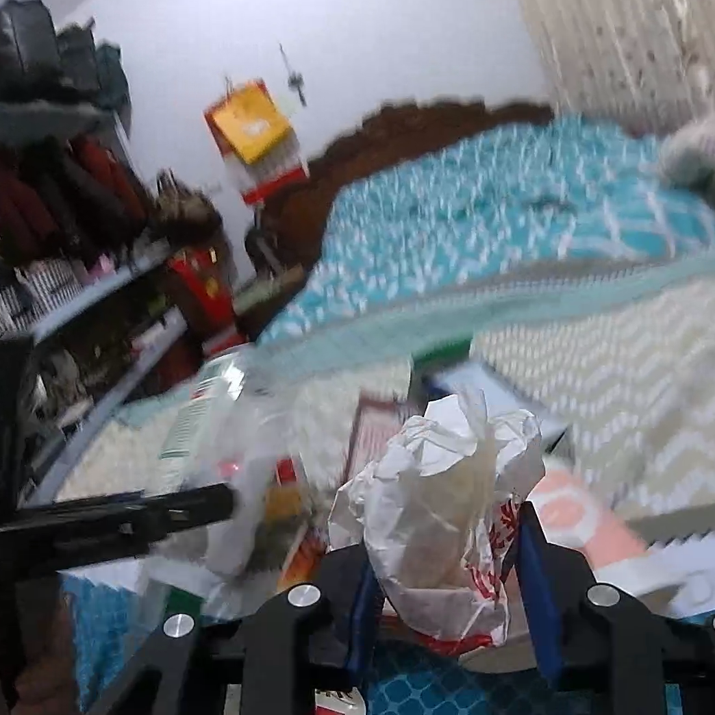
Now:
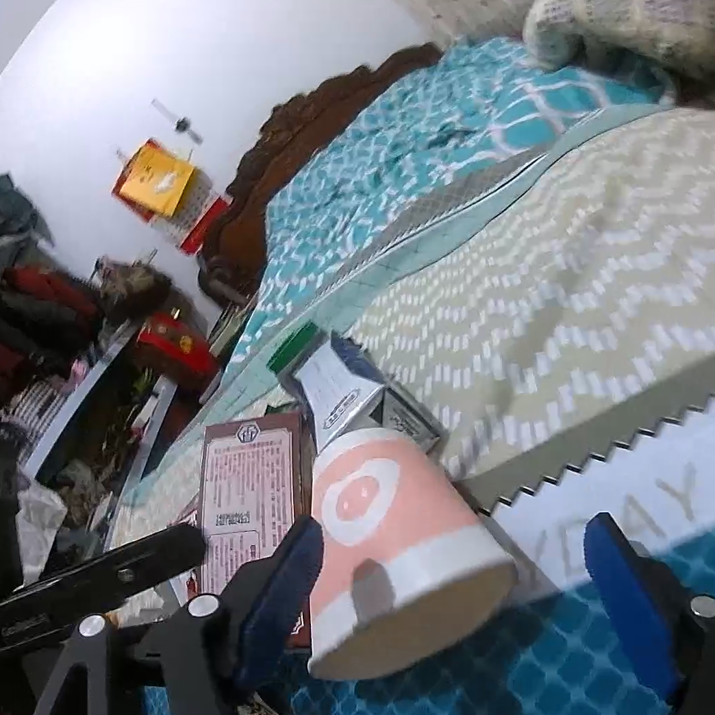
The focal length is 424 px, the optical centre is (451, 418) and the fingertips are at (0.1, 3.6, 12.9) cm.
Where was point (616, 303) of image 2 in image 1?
out of view
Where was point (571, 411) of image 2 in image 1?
[694, 495]
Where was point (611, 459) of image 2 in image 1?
out of view
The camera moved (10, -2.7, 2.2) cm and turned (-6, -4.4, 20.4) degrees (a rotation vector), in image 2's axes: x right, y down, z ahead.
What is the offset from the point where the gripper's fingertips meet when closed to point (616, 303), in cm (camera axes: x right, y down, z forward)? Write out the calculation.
Match in image 1: out of view, so can't triangulate
Depth ≈ 18.7 cm
Right of the camera ≈ 7.9 cm
Down from the camera ≈ -5.5 cm
Offset = (right, down, depth) - fingertips = (7.9, -5.5, 18.7) - (0.1, 3.6, 12.9) = (7.8, -9.1, 5.8) cm
If I closed now, would that point be between the fingertips? no
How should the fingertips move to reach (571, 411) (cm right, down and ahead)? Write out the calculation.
Match in image 1: (694, 495)
Lens distortion: too large to triangulate
Depth ≈ 16.7 cm
Right of the camera ≈ 4.9 cm
Down from the camera ≈ -0.3 cm
Offset = (right, down, depth) - fingertips = (4.9, -0.3, 16.7) - (0.1, 3.6, 12.9) = (4.8, -3.9, 3.8) cm
If I closed now, would that point be between the fingertips? no
